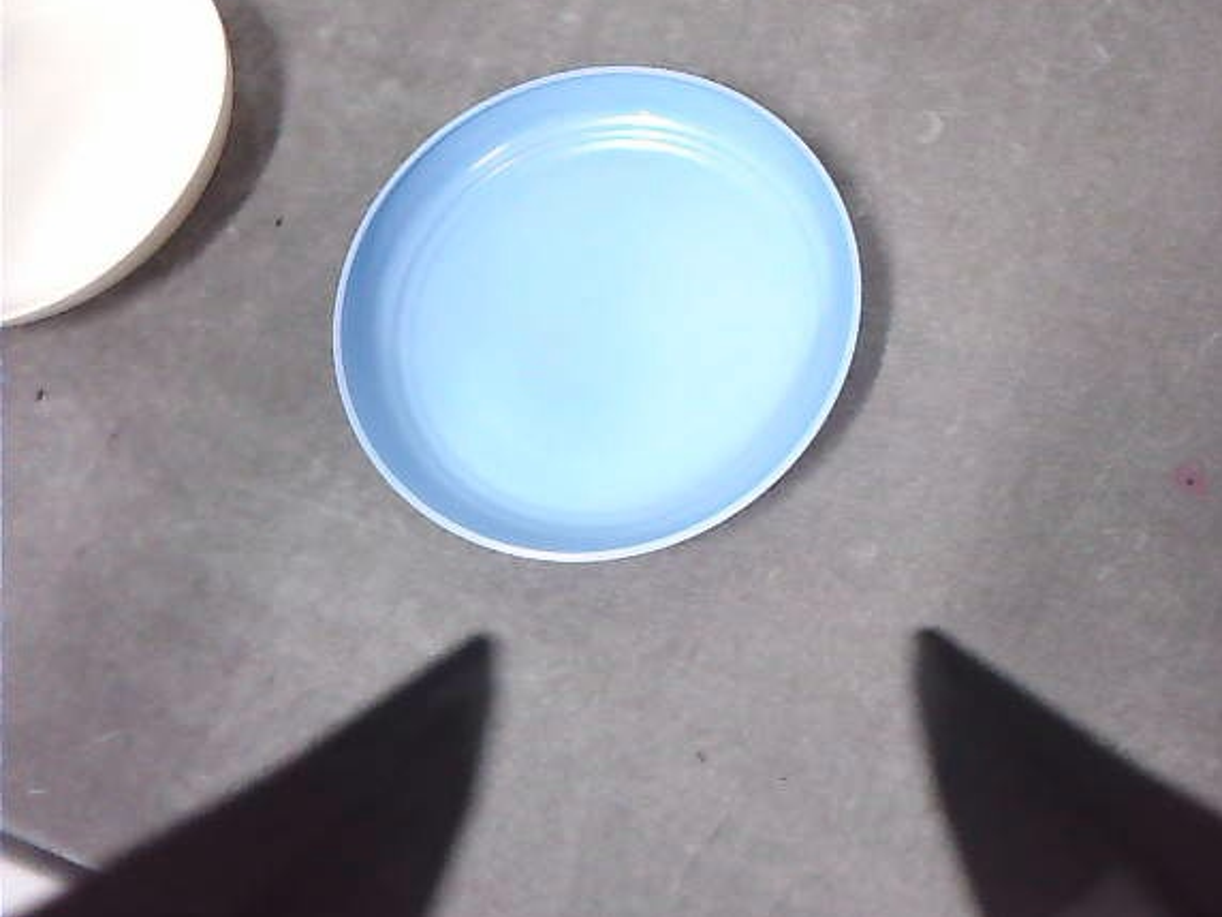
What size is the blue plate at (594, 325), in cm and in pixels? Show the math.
Real size: about 19.5 cm
Opposite edges: (336, 314), (857, 314)
Size in the image = 857 - 336 = 521 px
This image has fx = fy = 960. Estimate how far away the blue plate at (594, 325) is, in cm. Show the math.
Distance = focal length * real size / size in the image = 960 * 19.5 / 521 = 35.9 cm
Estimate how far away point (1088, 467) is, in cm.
34.2
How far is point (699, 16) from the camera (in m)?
0.423
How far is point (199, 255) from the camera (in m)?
0.417
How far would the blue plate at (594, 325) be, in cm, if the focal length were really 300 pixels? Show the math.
Distance = focal length * real size / size in the image = 300 * 19.5 / 521 = 11.2 cm
